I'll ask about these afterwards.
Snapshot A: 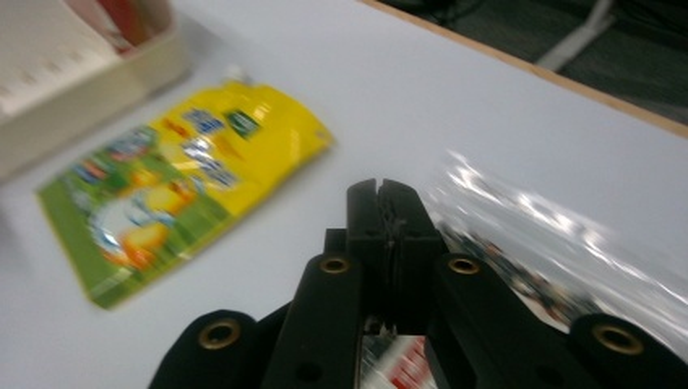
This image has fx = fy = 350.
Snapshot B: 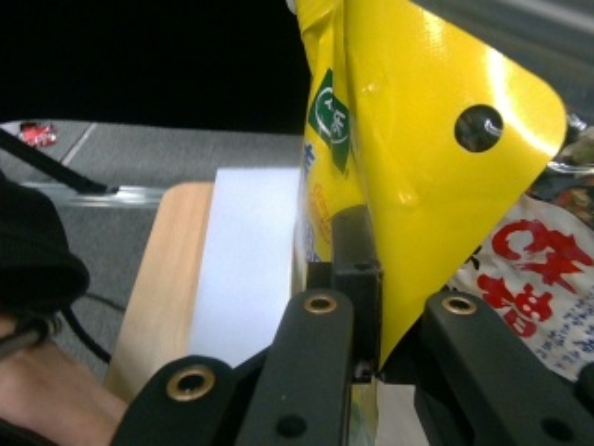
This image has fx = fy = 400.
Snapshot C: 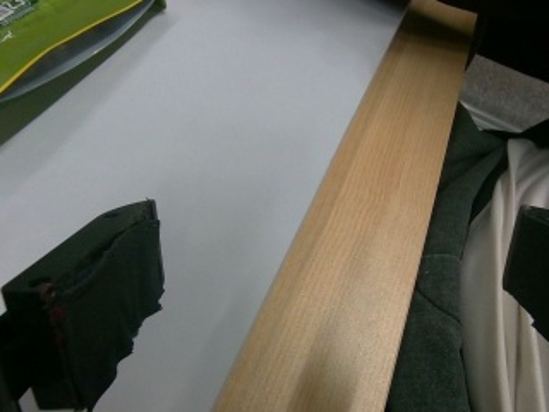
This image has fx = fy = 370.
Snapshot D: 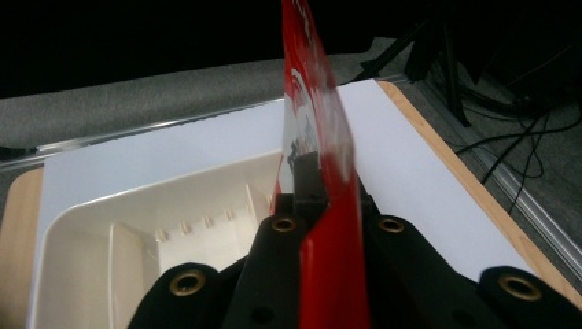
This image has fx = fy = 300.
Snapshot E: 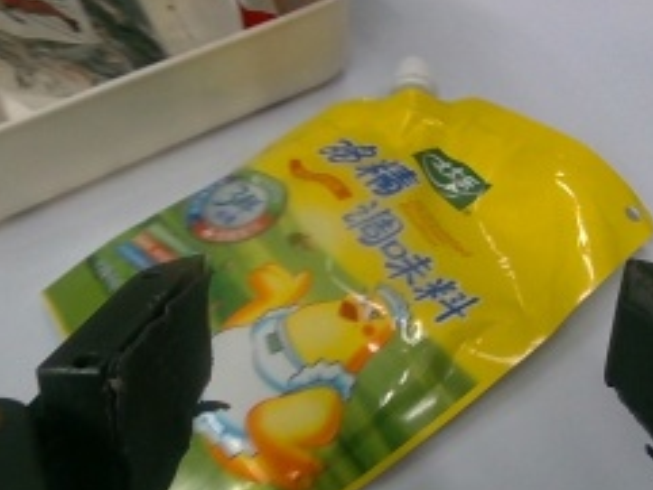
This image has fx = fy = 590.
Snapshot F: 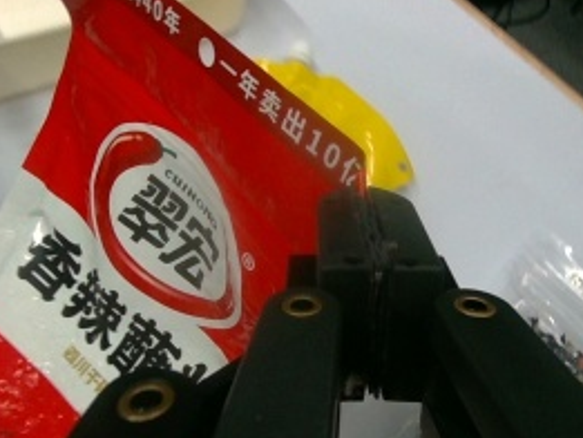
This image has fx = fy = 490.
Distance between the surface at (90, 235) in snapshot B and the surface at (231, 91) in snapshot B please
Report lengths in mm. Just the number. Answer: 591
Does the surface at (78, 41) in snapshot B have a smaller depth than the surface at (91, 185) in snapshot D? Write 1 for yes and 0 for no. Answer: 0
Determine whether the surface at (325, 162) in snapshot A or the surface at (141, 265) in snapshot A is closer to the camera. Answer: surface at (141, 265) in snapshot A
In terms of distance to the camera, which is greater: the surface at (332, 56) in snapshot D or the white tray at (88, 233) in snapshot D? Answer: surface at (332, 56) in snapshot D
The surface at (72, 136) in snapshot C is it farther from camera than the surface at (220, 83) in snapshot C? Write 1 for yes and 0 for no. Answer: 0
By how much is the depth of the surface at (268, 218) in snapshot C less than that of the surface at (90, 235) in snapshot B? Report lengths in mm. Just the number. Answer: 1069
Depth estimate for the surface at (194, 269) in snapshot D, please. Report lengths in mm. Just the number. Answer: 61
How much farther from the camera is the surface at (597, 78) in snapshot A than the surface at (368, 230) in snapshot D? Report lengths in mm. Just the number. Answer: 1177
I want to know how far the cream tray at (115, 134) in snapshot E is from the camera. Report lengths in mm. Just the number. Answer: 254
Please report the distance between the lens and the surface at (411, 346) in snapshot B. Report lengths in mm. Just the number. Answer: 82
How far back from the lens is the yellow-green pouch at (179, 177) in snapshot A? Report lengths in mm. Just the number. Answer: 261
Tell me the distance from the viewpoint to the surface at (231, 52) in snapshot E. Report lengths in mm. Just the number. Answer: 254
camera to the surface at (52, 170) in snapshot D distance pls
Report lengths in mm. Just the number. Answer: 383
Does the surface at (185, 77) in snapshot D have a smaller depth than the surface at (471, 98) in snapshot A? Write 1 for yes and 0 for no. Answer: 0
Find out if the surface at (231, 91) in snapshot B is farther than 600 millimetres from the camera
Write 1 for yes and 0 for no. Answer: 1
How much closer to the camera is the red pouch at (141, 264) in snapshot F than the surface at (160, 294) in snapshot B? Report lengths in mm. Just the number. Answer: 144
